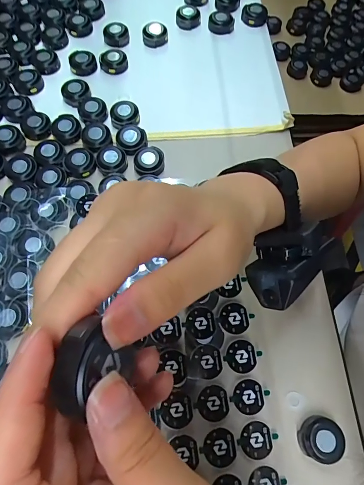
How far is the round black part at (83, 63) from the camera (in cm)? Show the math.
Edges: (69, 63), (97, 63)
True size ≈ 3.2 cm
Apparent size = 97 - 69 = 28 px
Focal length ≈ 330 px
Depth = focal length × true size / apparent size = 330 × 3.2 / 28 = 37.7 cm
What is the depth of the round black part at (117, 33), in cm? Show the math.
Edges: (103, 34), (129, 34)
True size ≈ 3.0 cm
Apparent size = 129 - 103 = 26 px
Depth = focal length × true size / apparent size = 330 × 3.0 / 26 = 38.1 cm
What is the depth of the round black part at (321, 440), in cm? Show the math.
Edges: (321, 416), (321, 463)
True size ≈ 3.4 cm
Apparent size = 463 - 416 = 47 px
Depth = focal length × true size / apparent size = 330 × 3.4 / 47 = 23.9 cm
